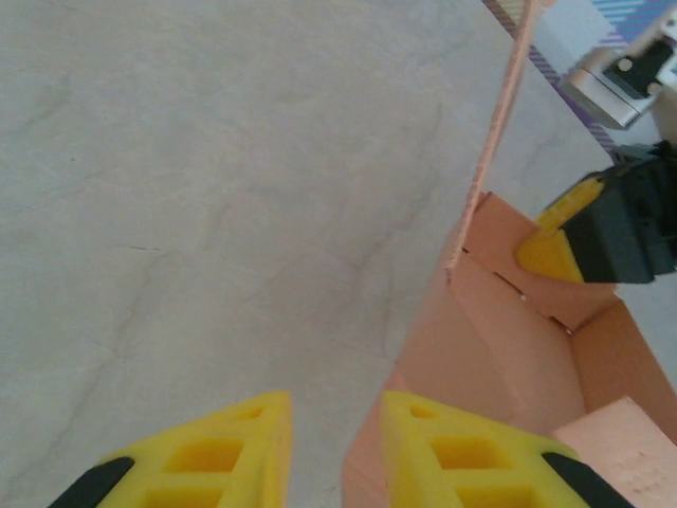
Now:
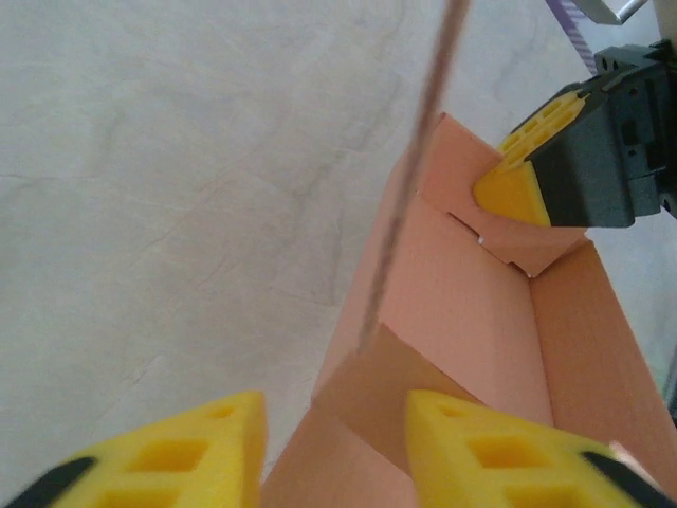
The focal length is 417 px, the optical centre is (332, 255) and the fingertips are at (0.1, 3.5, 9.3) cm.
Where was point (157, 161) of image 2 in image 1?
[251, 239]
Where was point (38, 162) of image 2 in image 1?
[171, 239]
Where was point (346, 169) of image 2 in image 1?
[394, 246]
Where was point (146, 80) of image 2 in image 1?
[245, 180]
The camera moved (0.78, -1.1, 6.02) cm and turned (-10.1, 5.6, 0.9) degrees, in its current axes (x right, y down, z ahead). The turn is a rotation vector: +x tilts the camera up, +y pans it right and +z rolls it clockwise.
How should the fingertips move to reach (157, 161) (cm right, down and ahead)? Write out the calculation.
Same point in image 1: (251, 239)
Lens distortion: small
Without the rotation = (251, 239) rotated by (10.1, -5.6, -0.9) degrees = (204, 164)
Parallax in x = 204 - 157 = 47 px
Pixels from centre = 204 - 332 = -128 px
Depth = (focal length * move right - pixels from centre * move ahead) / parallax = (417 * 0.78 - (-128) * 6.02) / 47 = (325.26 - (-770.56)) / 47 = 1095.82 / 47 = 23.3 cm
Right of the camera = (x - centre x) * depth / focal length = (157 - 332) * 23.3 / 417 = -9.8 cm
Down from the camera = (y - centre y) * depth / focal length = (161 - 255) * 23.3 / 417 = -5.3 cm
Offset = (right, down, depth) - fingertips = (-9.8, -5.3, 23.3) - (0.1, 3.5, 9.3) = (-9.9, -8.8, 14.0) cm
Is that point where the fingertips would close? no
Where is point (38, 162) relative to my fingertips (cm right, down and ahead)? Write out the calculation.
Same point in image 1: (171, 239)
Lens distortion: small
Without the rotation = (171, 239) rotated by (10.1, -5.6, -0.9) degrees = (117, 165)
Parallax in x = 117 - 38 = 79 px
Pixels from centre = 117 - 332 = -215 px
Depth = (focal length * move right - pixels from centre * move ahead) / parallax = (417 * 0.78 - (-215) * 6.02) / 79 = (325.26 - (-1294.3)) / 79 = 1619.56 / 79 = 20.5 cm
Right of the camera: about -14.7 cm
Down from the camera: about -4.6 cm
Offset = (right, down, depth) - fingertips = (-14.7, -4.6, 20.5) - (0.1, 3.5, 9.3) = (-14.8, -8.1, 11.2) cm
Is that point where the fingertips would close? no
